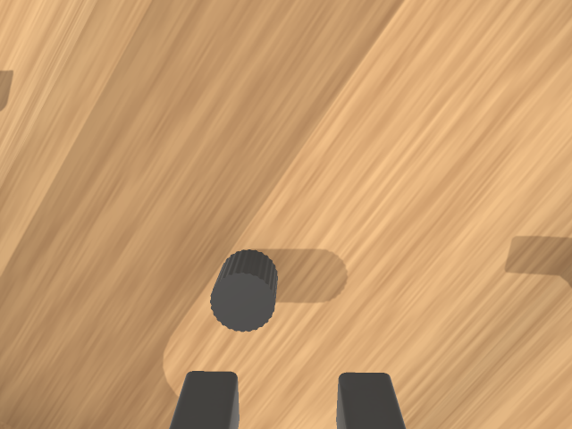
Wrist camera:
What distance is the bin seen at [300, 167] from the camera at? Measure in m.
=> 0.162 metres
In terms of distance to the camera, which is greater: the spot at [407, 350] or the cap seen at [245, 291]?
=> the spot at [407, 350]
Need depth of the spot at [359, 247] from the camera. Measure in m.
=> 0.170 metres
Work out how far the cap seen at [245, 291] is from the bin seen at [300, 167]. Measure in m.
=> 0.048 metres
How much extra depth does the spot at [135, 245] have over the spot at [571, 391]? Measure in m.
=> 0.032 metres
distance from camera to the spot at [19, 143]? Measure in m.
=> 0.159 metres
